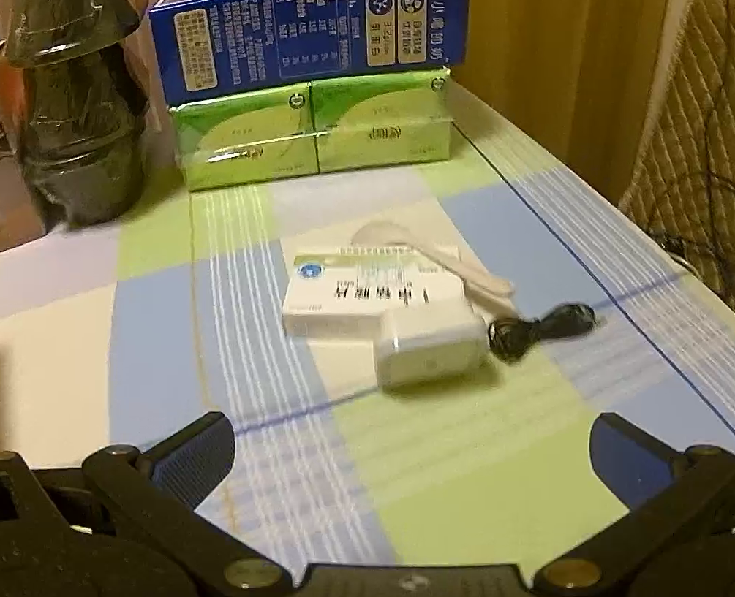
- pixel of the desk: column 459, row 477
